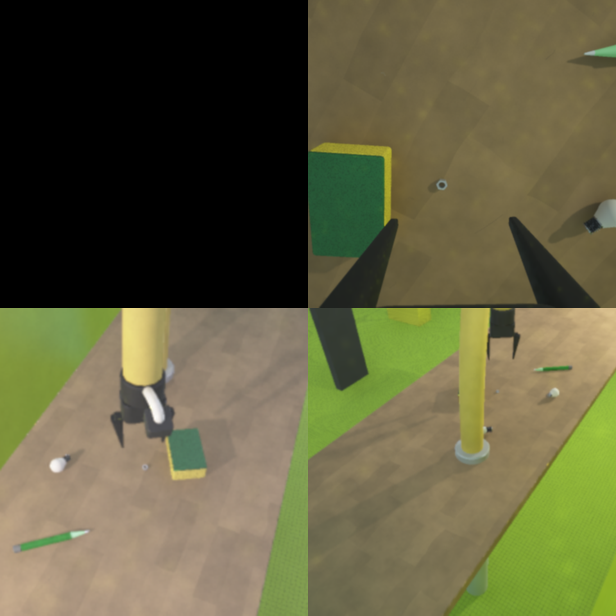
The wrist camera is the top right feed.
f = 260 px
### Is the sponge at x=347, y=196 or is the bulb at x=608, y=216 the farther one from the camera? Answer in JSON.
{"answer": "bulb"}

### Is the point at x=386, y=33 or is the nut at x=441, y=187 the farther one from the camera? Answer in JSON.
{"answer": "nut at x=441, y=187"}

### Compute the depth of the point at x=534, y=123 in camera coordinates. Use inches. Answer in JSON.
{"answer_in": 10.0}

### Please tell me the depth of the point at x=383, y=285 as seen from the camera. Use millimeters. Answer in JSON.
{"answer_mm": 296}

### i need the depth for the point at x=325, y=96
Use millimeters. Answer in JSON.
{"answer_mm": 233}

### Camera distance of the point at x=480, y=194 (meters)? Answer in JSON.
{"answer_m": 0.271}

